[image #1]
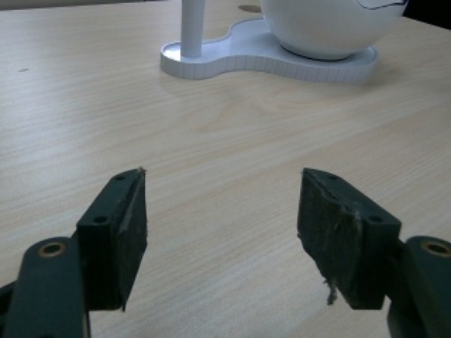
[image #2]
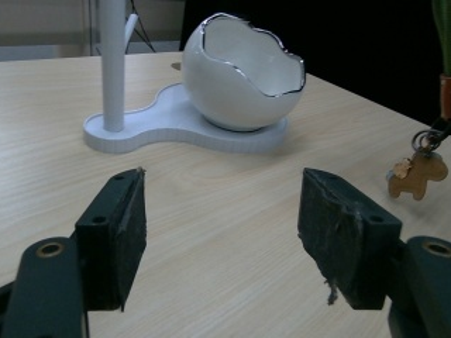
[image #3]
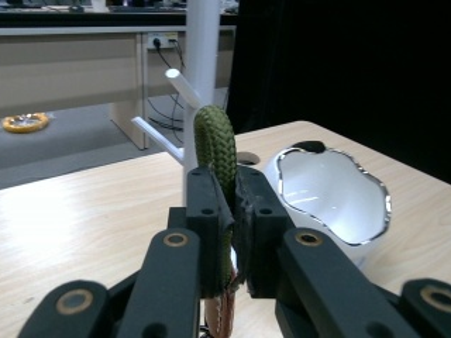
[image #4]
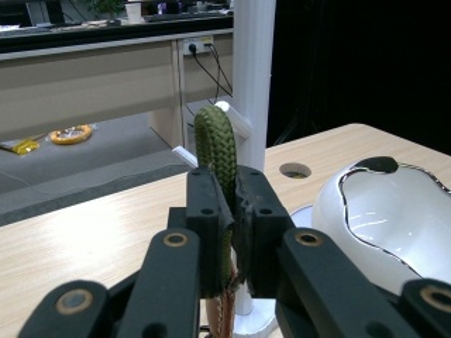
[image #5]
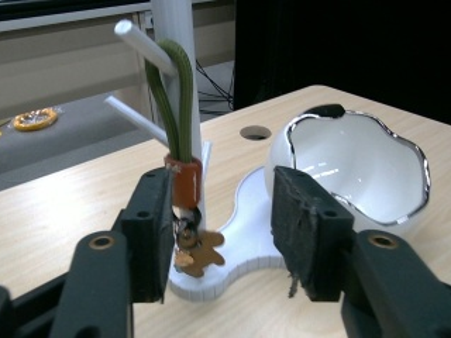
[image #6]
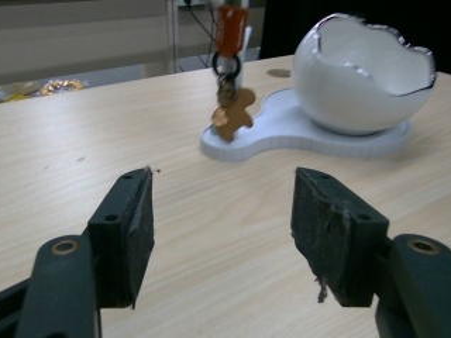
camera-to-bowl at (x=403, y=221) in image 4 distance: 0.326 metres.
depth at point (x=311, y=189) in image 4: 0.460 metres.
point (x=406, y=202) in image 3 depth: 0.480 metres.
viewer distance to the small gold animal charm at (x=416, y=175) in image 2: 0.291 metres.
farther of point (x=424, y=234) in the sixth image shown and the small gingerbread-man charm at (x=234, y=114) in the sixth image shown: The small gingerbread-man charm at (x=234, y=114) in the sixth image shown.
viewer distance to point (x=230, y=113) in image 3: 1.582 metres.
